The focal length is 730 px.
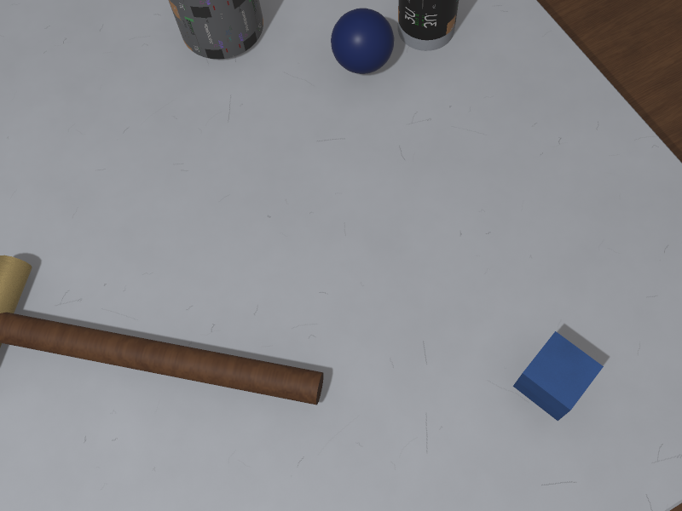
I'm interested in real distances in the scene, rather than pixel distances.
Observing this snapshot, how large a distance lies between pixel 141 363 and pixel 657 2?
4.328ft

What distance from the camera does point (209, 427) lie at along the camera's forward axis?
55.0 centimetres

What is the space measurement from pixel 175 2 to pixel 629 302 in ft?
1.483

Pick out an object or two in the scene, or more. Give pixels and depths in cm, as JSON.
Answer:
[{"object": "ball", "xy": [362, 41], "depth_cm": 62.4}, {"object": "cube", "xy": [557, 376], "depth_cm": 51.1}]

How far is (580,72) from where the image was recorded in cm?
66.0

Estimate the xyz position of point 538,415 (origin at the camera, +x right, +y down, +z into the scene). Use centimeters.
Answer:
(14.7, 11.9, 54.1)

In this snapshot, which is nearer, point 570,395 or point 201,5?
point 570,395

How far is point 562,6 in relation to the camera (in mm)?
1448

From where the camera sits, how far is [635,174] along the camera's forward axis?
2.023ft

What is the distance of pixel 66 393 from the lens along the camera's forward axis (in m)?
0.566

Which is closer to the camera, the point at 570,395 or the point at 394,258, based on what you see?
the point at 570,395

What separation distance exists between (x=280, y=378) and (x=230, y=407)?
0.168 ft

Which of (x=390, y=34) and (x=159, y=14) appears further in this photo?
(x=159, y=14)

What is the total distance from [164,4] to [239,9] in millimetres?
123

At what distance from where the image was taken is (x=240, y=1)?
62.9 cm

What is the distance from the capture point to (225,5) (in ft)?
2.036

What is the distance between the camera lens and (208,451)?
54.3cm

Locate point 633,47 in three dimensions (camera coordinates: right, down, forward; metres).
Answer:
(0.564, -0.402, 1.400)
